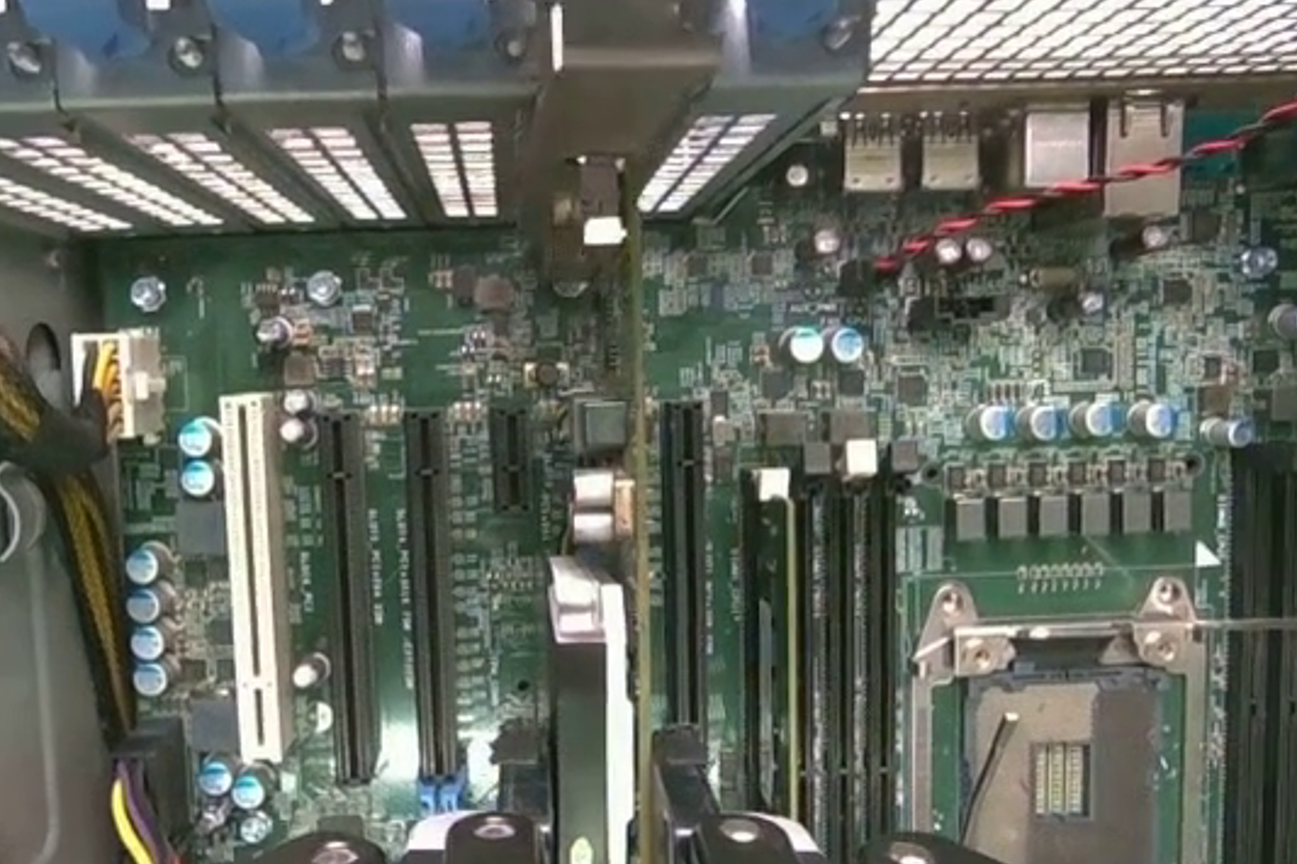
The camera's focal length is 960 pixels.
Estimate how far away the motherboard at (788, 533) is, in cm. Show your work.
True size ≈ 28.0 cm
Edges: (123, 523), (1245, 540)
Apparent size = √((1245 - 123)² + (540 - 523)²) = 1122 px
Depth = focal length · true size / apparent size = 960 · 28.0 / 1122 = 24.0 cm
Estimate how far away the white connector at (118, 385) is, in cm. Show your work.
True size ≈ 2.3 cm
Edges: (118, 332), (118, 436)
Apparent size = 436 - 332 = 104 px
Depth = focal length · true size / apparent size = 960 · 2.3 / 104 = 21.2 cm
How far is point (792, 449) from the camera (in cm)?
23.5
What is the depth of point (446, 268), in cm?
23.0
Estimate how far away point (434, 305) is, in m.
0.231
